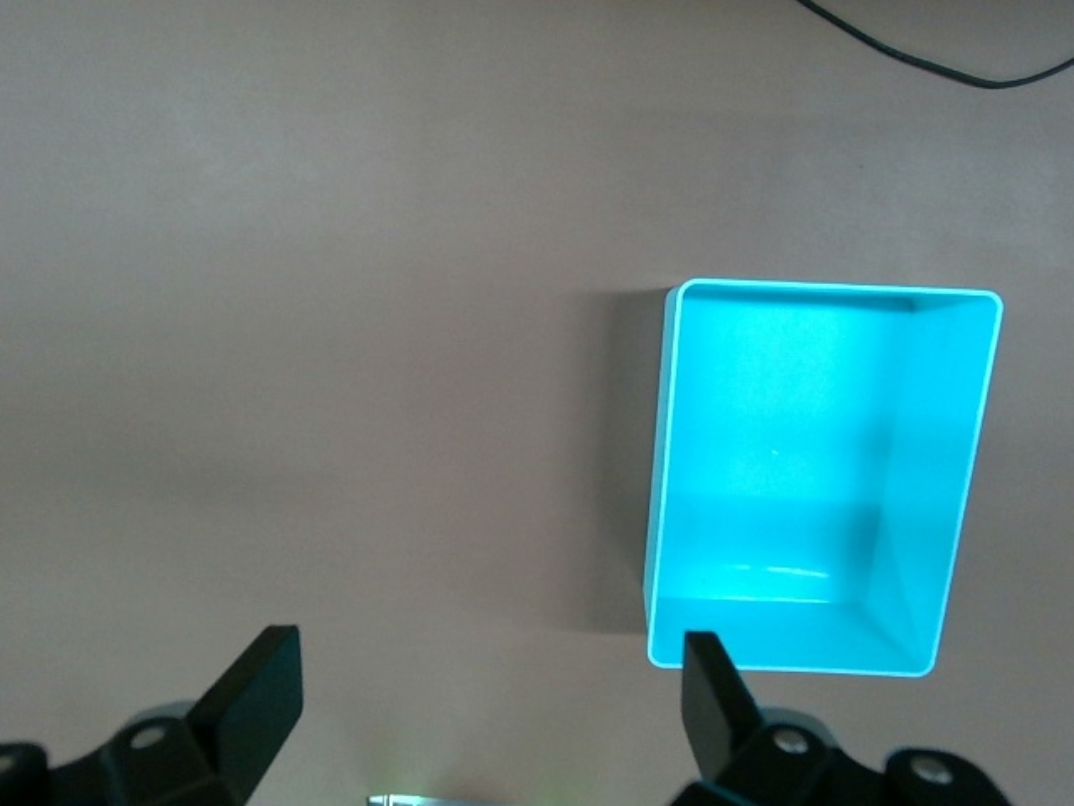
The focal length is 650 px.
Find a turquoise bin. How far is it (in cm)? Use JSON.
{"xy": [663, 452], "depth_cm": 51.9}
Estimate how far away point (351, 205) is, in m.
0.525
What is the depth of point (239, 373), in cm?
55.7
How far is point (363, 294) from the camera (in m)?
0.540
